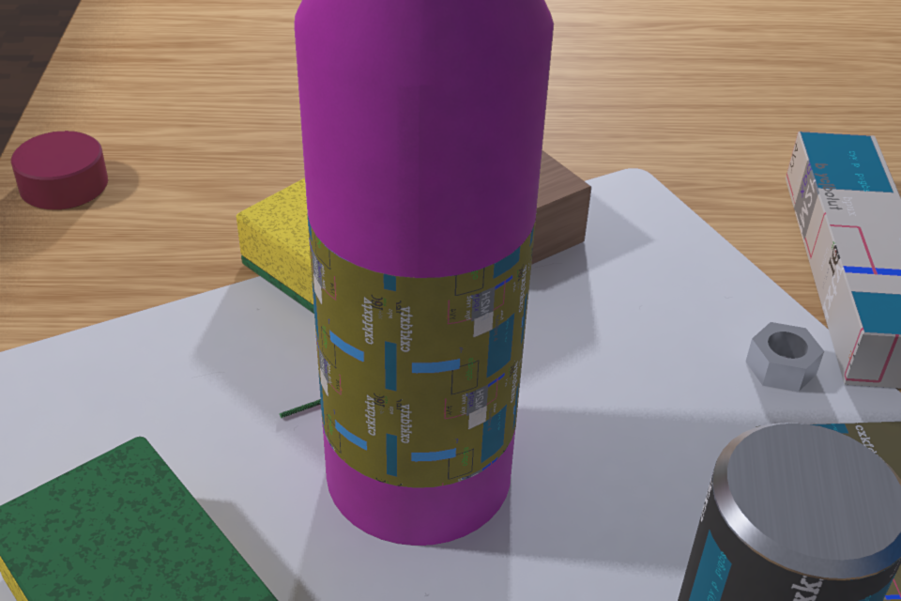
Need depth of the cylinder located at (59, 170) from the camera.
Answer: 668 mm.
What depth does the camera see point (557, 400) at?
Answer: 565 mm.
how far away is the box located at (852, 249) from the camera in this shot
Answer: 607 mm.
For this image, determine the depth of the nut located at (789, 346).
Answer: 589 mm.
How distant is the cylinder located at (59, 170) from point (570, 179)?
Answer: 306 mm.
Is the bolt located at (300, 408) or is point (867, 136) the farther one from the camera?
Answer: Point (867, 136).
